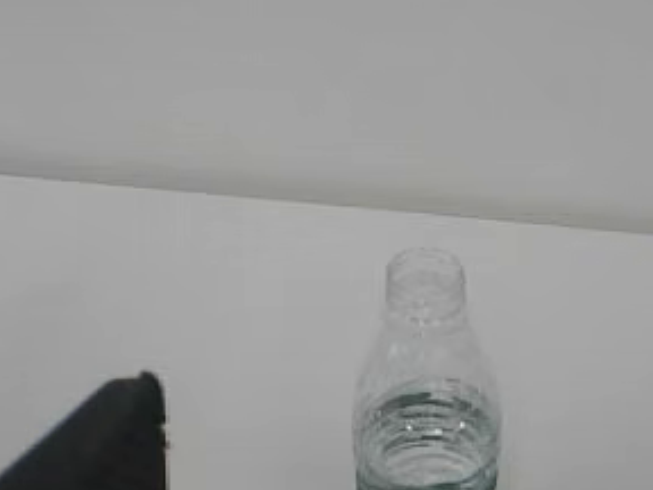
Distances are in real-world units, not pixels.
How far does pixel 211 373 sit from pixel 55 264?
0.149m

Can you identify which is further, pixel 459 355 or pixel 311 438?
pixel 311 438

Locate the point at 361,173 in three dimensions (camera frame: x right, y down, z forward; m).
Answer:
(0.024, -0.048, 0.745)

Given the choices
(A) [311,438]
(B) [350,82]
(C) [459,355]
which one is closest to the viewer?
(C) [459,355]

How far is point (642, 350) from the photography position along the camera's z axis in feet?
2.002

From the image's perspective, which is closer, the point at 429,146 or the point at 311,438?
the point at 311,438

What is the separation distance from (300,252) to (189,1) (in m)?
0.171

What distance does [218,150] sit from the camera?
76.6cm

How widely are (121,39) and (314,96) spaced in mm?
130

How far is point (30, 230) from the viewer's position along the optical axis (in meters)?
0.743

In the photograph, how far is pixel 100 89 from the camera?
2.493 feet

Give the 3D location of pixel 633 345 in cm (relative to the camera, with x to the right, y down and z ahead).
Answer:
(17.2, 5.7, 61.4)

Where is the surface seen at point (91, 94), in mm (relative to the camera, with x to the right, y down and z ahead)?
(-157, -102, 764)

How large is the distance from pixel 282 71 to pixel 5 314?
0.221 metres

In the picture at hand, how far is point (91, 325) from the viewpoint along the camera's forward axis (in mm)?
664

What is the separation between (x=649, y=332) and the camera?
0.621 metres

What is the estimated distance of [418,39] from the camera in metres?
0.669

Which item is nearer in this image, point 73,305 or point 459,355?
point 459,355

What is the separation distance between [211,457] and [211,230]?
0.632 ft

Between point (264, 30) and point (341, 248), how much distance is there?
145 millimetres

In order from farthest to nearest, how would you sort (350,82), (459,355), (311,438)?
(350,82) → (311,438) → (459,355)

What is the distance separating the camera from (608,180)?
69.6 cm

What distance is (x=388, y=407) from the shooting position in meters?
0.434
